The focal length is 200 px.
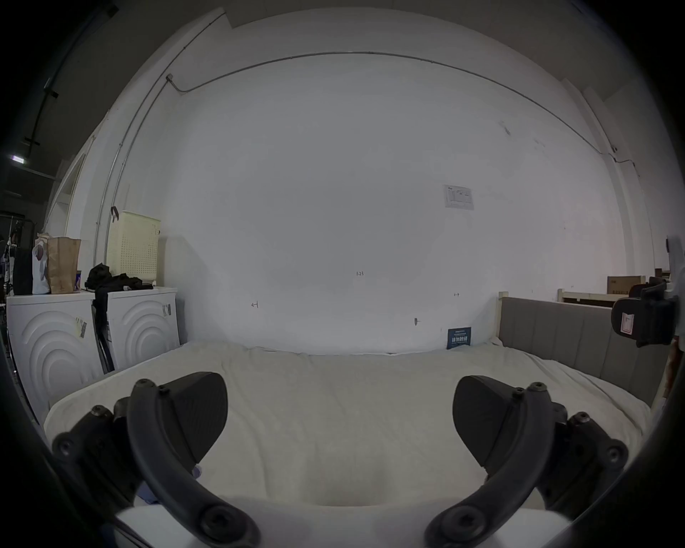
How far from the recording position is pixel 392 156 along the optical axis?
116.5cm

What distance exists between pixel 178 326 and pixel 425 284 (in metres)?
1.797

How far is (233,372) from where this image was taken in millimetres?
737

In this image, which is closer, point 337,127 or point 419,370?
point 419,370

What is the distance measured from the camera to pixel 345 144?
1.176 meters

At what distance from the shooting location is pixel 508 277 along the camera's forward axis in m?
1.122

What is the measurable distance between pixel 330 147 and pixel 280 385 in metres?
1.376

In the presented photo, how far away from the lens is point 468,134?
1.142m

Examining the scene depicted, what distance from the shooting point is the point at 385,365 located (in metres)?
0.911

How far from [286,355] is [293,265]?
20.30 inches

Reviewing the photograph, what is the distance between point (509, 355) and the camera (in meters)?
0.784

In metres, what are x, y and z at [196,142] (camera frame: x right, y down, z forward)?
(-1.287, -1.174, 1.227)

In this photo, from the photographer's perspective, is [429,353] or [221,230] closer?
[429,353]

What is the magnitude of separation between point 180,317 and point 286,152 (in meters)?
1.432

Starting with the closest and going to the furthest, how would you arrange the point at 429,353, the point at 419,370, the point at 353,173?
the point at 419,370 → the point at 429,353 → the point at 353,173

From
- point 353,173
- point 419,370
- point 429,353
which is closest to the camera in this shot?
point 419,370

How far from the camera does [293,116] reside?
119.2cm

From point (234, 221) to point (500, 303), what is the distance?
1.823m

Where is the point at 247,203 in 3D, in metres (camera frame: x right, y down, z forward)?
(-0.633, -0.477, 1.196)

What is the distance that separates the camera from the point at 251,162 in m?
1.199

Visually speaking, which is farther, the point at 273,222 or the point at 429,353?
the point at 273,222

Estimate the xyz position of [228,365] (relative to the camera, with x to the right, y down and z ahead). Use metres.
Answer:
(-0.533, 0.421, 0.796)

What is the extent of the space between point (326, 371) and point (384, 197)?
39.92 inches
